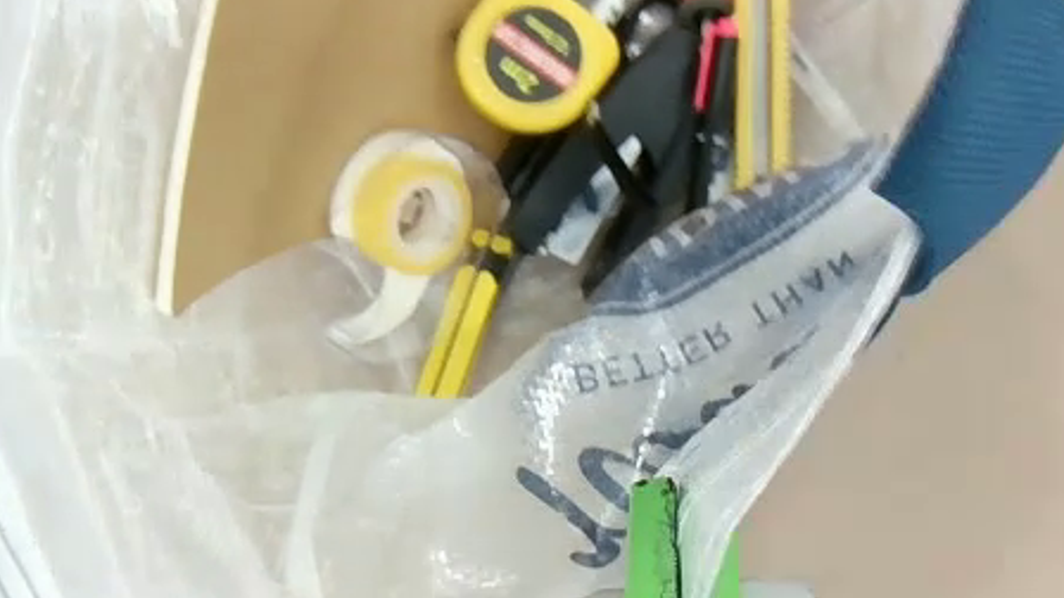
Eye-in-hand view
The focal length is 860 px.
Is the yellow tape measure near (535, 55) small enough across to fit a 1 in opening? No
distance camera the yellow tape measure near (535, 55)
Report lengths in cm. 33 cm
